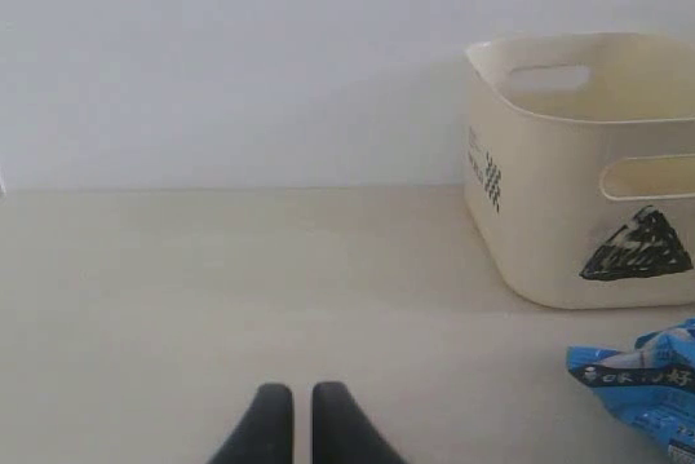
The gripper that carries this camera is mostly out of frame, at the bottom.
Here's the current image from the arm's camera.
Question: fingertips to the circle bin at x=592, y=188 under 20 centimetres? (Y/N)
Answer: N

